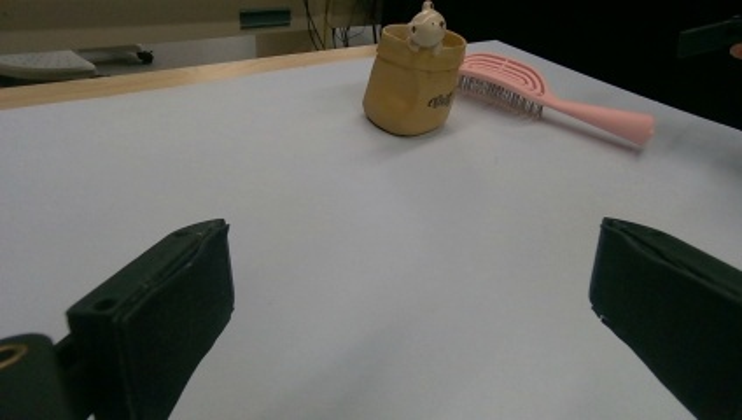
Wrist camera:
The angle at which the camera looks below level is 39°.
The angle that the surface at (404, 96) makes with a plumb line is 9°.
